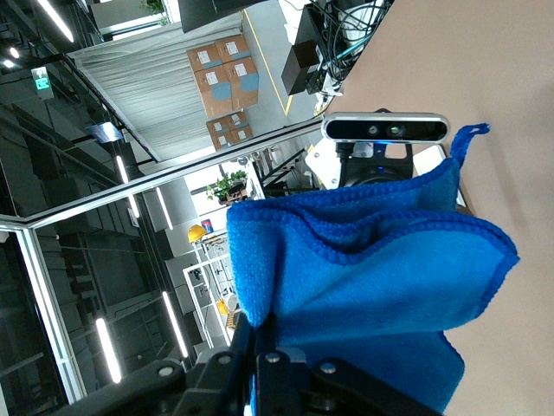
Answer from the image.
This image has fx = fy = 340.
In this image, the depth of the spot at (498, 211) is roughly 64.0 centimetres.
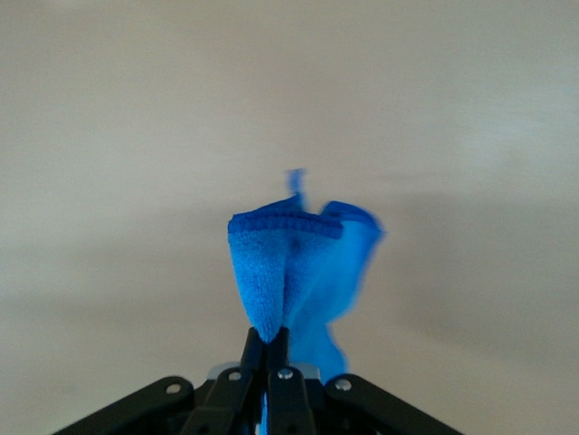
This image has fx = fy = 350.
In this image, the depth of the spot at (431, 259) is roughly 36.2 centimetres.
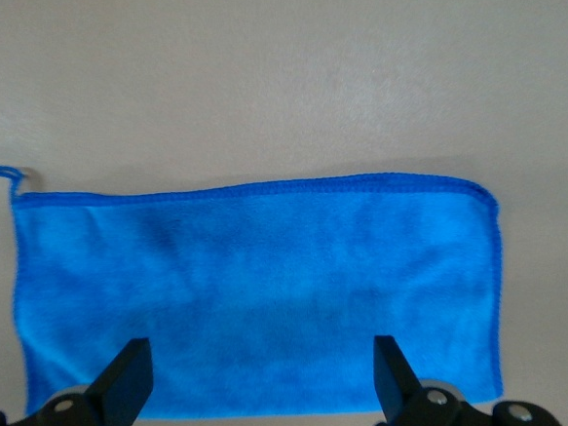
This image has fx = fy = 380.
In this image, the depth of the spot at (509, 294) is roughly 23.1 centimetres.
